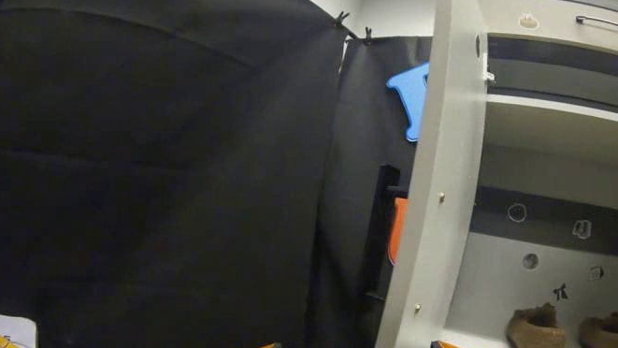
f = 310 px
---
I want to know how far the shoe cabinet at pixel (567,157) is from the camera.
About 507 mm
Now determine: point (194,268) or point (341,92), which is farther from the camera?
Point (341,92)
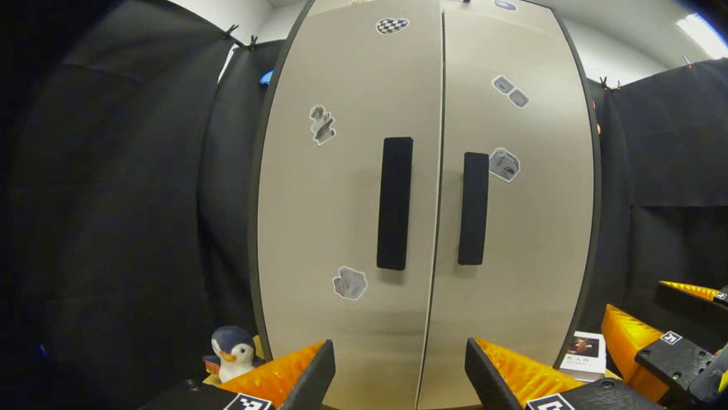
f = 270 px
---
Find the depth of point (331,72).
About 226 mm
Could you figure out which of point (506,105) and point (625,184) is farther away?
Point (625,184)
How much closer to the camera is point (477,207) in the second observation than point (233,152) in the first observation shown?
698 mm
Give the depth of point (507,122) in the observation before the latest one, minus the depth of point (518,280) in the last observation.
278 mm
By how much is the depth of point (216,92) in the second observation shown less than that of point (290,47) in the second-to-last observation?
256 mm
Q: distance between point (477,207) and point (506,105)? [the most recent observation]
About 113 mm
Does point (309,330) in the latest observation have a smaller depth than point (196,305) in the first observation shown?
Yes
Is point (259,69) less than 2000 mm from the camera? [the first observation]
Yes
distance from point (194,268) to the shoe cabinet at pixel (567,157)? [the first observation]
About 1055 mm
